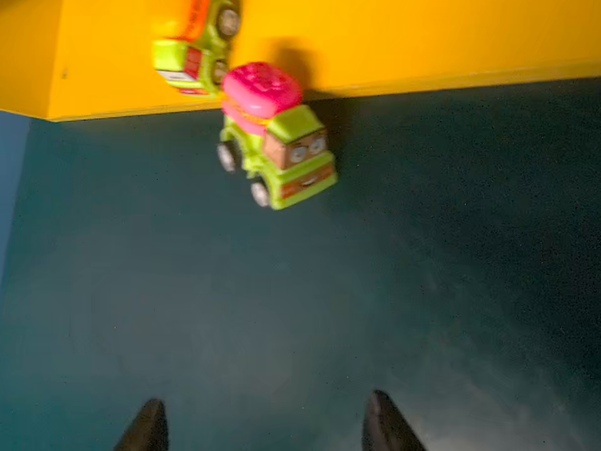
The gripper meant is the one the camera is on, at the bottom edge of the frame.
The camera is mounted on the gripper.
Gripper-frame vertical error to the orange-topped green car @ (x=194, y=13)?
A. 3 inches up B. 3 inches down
A
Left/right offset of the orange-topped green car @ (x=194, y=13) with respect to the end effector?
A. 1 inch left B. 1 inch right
A
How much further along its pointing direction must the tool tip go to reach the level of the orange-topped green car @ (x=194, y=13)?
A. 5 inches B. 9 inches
A
